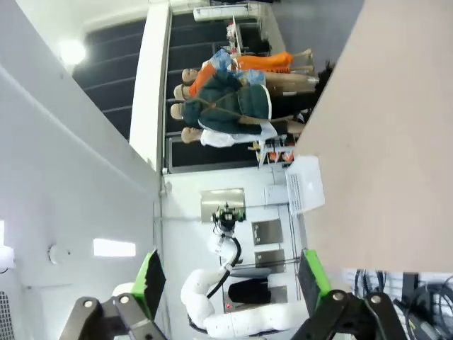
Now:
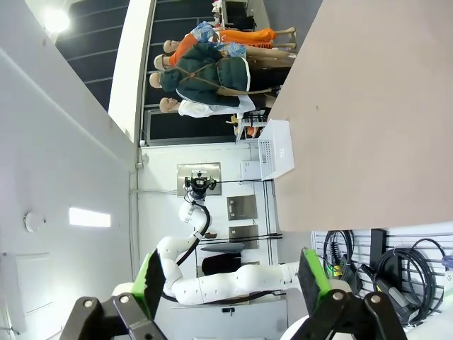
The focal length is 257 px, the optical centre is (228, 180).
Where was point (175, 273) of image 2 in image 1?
[207, 309]
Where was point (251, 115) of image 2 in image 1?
[273, 140]
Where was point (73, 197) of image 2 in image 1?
[98, 229]
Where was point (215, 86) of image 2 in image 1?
[237, 115]
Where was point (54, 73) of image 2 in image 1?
[74, 105]
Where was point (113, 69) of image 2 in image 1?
[132, 97]
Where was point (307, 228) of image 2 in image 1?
[339, 264]
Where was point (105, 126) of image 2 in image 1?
[127, 157]
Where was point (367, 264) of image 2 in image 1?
[399, 298]
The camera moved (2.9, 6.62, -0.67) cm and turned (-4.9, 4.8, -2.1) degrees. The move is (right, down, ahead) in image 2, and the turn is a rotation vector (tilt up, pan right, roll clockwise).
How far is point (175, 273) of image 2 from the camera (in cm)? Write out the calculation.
In image 1: (207, 309)
Lens distortion: too large to triangulate
Estimated depth ≈ 108.0 cm
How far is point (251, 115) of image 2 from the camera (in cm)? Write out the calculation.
In image 1: (273, 140)
Lens distortion: small
Without the rotation = (273, 140) rotated by (4.9, -4.8, 2.1) degrees = (253, 119)
Disparity in y = 119 - 115 = 4 px, too small to triangulate
Estimated depth ≈ 333.5 cm
